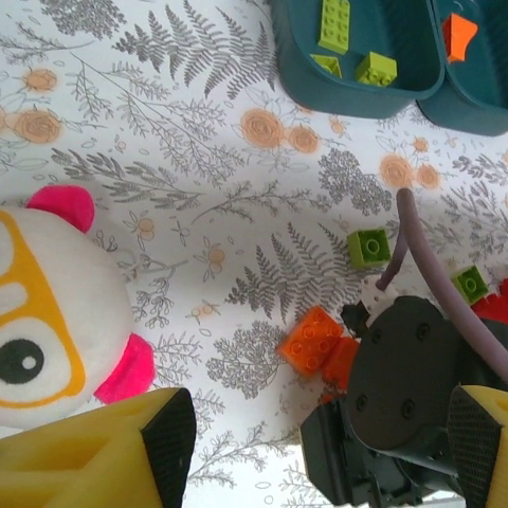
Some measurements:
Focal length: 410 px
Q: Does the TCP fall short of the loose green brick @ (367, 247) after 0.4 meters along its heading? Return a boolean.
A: false
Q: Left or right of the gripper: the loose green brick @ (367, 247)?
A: right
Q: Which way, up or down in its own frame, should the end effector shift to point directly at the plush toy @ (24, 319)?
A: down
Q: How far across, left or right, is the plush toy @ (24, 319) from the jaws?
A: left: 0.143 meters
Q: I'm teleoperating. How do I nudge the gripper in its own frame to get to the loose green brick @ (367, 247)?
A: right: 0.045 meters / down: 0.083 meters / forward: 0.265 meters
